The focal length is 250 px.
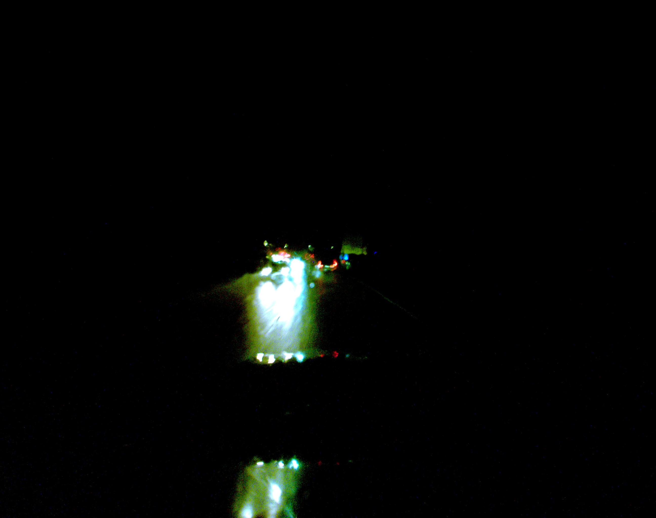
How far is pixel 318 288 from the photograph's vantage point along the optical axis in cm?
1228

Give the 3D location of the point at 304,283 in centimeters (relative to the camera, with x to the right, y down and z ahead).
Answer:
(-176, 156, 1520)

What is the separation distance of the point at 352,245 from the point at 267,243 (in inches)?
609

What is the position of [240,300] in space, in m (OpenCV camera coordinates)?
(-3.44, 1.60, 9.16)

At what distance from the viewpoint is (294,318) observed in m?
6.34

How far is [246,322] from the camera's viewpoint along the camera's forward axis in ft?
19.7

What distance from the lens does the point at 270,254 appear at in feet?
99.6

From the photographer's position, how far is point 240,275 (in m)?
23.3

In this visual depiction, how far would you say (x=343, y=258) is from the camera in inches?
1609

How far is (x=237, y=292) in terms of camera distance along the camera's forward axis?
38.5 feet

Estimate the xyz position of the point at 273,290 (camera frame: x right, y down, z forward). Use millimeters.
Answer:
(-2828, 1575, 11819)

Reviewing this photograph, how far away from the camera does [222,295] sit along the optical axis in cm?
1076

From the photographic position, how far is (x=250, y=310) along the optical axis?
24.0 feet

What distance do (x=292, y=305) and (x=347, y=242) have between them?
109 ft
